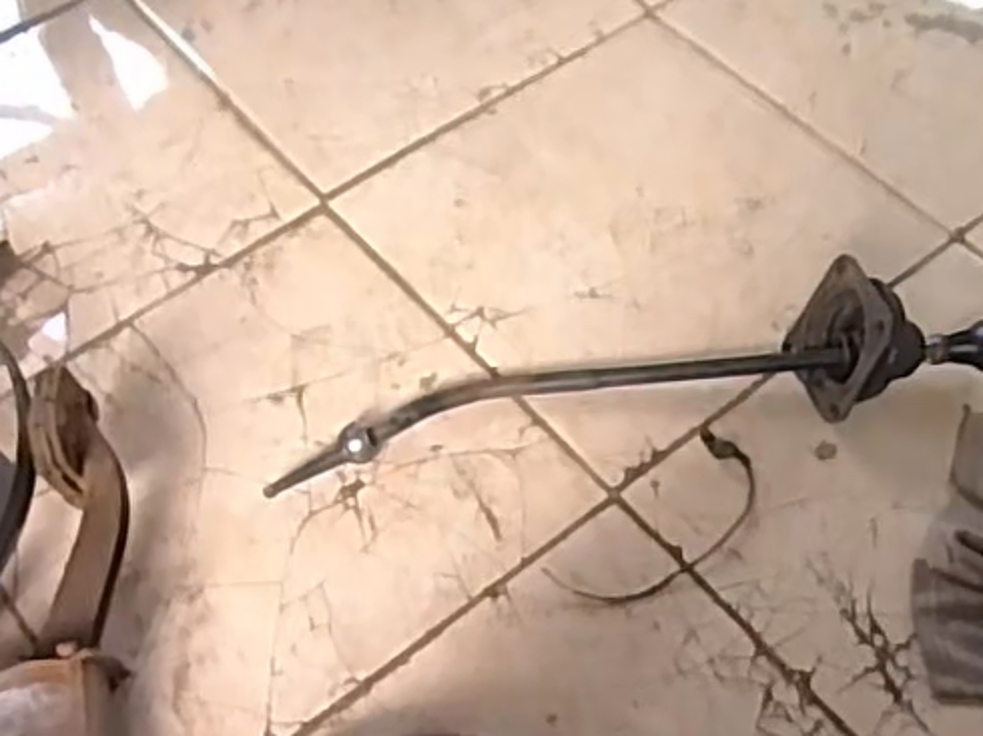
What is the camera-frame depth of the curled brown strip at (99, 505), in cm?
80.0
